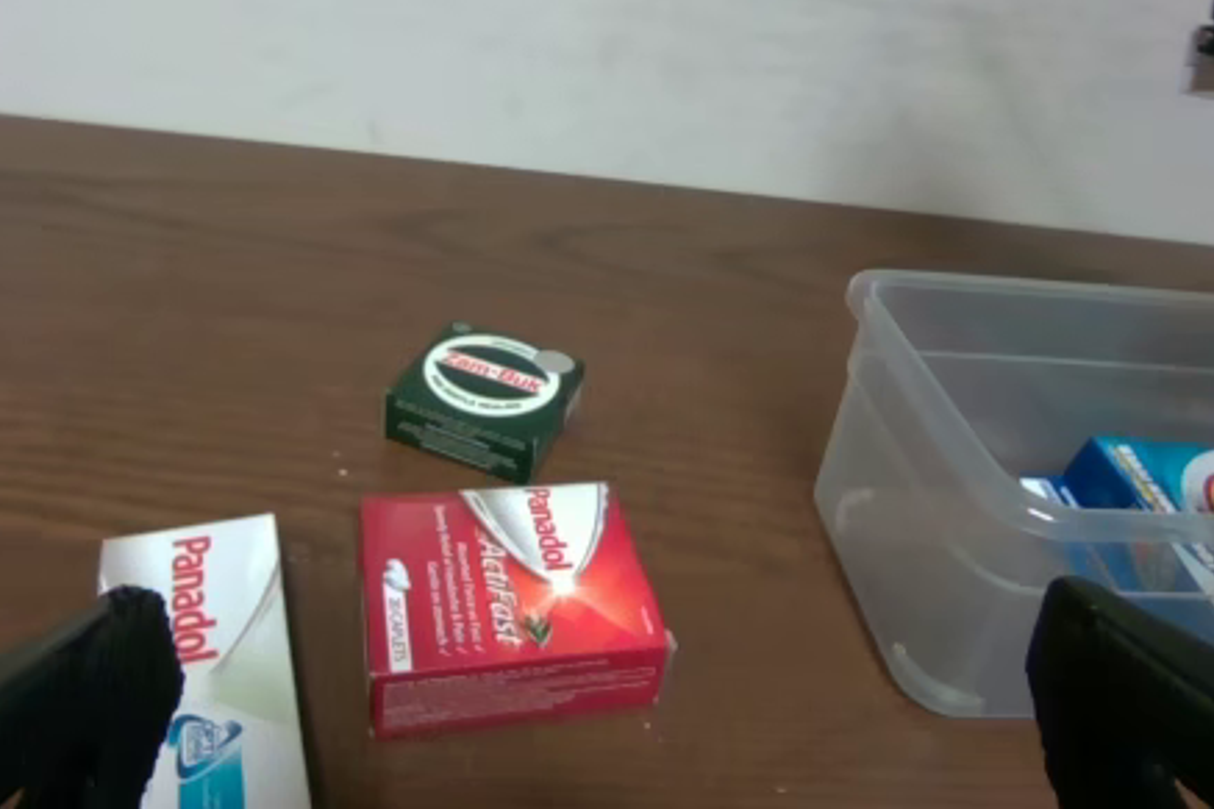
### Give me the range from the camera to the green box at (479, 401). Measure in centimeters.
Approximately 35.8 cm

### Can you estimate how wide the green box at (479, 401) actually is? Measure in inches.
Approximately 2.7 in

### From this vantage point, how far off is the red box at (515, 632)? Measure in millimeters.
Approximately 261 mm

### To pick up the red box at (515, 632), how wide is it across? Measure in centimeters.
Approximately 8.5 cm

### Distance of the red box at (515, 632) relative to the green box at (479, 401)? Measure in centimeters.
Approximately 11.5 cm

